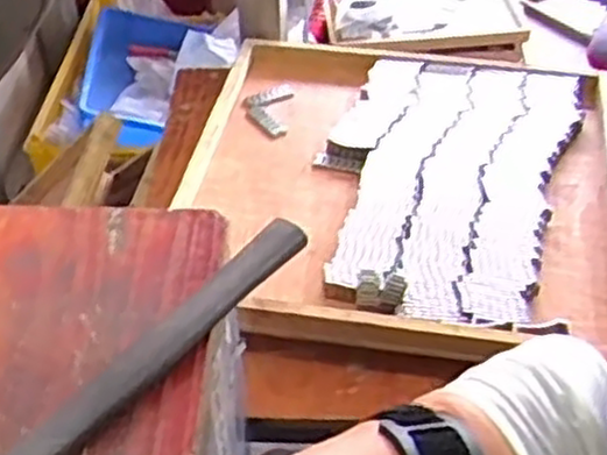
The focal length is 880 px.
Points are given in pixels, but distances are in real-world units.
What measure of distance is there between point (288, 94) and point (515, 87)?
24.4 centimetres

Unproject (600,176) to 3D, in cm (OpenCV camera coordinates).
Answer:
(28.8, -5.0, 85.5)

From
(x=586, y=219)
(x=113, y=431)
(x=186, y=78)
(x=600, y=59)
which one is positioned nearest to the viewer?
(x=113, y=431)

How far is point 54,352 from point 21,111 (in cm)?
120.1

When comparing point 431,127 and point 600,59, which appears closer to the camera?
point 431,127

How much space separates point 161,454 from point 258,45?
68.9 centimetres

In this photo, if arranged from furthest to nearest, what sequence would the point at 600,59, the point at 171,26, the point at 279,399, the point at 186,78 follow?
1. the point at 171,26
2. the point at 600,59
3. the point at 186,78
4. the point at 279,399

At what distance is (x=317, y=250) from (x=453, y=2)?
1.380 meters

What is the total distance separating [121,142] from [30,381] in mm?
848

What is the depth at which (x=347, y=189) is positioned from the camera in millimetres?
838

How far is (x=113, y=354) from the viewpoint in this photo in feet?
1.500

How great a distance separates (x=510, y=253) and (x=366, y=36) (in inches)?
47.96

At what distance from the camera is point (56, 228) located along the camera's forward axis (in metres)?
0.531

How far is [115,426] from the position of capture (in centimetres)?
42.5

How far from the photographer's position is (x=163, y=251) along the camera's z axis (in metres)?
0.511

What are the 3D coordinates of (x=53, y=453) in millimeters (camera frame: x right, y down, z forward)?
(-115, 104, 400)

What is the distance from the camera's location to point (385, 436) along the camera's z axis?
0.332 m

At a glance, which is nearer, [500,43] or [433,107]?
[433,107]

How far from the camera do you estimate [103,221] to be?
1.763 ft

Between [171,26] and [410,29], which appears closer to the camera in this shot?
[171,26]

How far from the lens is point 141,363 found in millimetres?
433

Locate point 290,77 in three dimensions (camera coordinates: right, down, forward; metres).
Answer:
(-0.014, -0.167, 0.975)

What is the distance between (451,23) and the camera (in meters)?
1.951
